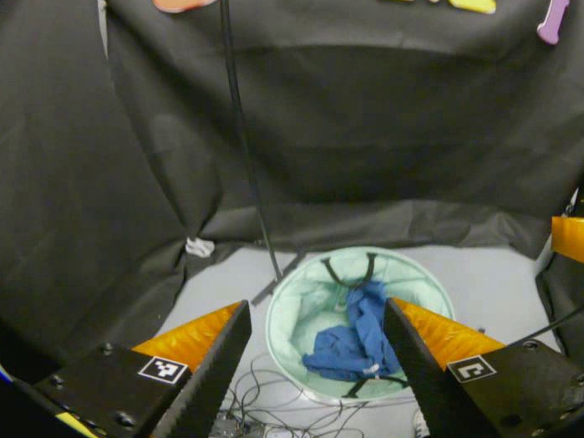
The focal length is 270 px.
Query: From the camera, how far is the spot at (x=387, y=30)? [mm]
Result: Roughly 449 millimetres.
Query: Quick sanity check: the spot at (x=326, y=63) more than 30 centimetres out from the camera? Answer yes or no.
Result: Yes
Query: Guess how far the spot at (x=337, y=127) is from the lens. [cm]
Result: Roughly 70.5 centimetres.
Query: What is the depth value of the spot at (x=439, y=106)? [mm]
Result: Roughly 590 millimetres from the viewpoint.
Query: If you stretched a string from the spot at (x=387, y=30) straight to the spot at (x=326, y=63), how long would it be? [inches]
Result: approx 7.2 inches
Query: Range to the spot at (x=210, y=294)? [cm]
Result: About 110.0 centimetres from the camera.
